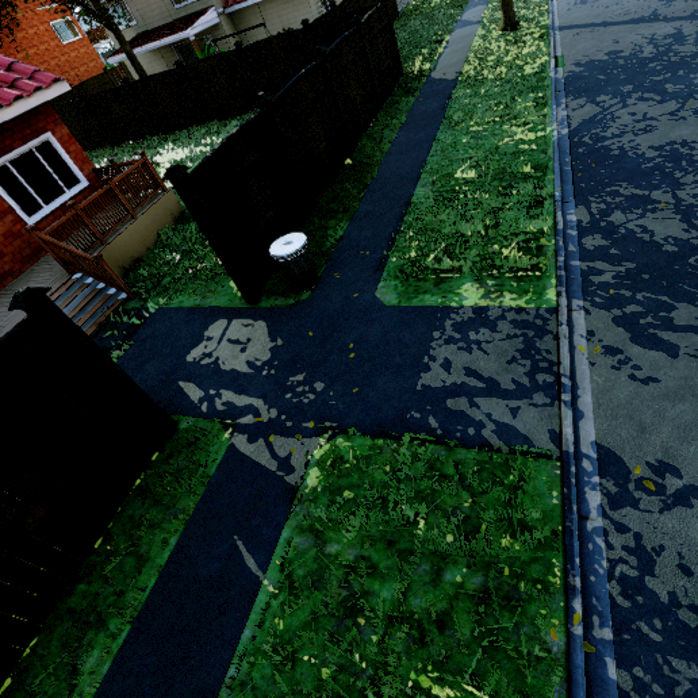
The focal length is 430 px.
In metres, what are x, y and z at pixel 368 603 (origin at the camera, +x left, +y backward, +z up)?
(-0.19, -4.11, -2.30)

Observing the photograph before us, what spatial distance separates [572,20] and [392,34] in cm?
667

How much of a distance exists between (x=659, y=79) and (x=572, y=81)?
6.90 feet

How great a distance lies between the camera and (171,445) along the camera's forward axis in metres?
6.18

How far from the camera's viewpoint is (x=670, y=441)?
4.20 m

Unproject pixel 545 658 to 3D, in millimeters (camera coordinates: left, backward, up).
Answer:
(-1553, -3502, -2405)

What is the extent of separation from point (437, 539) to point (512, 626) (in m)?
0.90

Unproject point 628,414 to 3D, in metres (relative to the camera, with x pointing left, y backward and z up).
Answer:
(-2.98, -4.52, -0.69)

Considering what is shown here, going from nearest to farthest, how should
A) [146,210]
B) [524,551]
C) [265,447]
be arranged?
[524,551]
[265,447]
[146,210]

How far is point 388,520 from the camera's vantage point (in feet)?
14.9

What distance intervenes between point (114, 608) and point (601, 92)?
13.4m

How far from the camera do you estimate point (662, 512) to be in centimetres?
385

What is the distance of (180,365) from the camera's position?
7.28 m

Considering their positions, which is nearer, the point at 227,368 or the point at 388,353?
the point at 388,353

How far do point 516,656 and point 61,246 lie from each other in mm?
9781

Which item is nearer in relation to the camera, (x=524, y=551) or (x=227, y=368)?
(x=524, y=551)

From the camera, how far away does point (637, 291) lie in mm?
5528

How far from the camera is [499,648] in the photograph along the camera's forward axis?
3622mm

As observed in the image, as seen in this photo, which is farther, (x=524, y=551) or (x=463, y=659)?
(x=524, y=551)

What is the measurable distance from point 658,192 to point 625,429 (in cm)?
467

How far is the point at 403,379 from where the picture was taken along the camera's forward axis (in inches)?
225

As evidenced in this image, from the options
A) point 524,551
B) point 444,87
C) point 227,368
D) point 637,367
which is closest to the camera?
point 524,551

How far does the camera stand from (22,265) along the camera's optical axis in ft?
33.8
